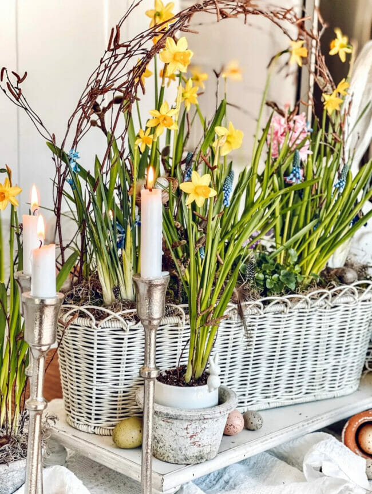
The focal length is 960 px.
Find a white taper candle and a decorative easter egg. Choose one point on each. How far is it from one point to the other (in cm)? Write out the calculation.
White taper candle: pixel (151, 229), depth ≈ 97.7 cm
Decorative easter egg: pixel (128, 433), depth ≈ 124.4 cm
Offset across the image ≈ 26.4 cm
Depth offset = 124.4 - 97.7 = 26.7 cm
Distance = √(offset across the image² + depth offset²) = √(26.4² + 26.7²) = 37.5 cm
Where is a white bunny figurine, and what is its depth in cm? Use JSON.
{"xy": [213, 374], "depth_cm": 121.3}
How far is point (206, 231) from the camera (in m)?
1.196
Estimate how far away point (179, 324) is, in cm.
127.1
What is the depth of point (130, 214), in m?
1.270
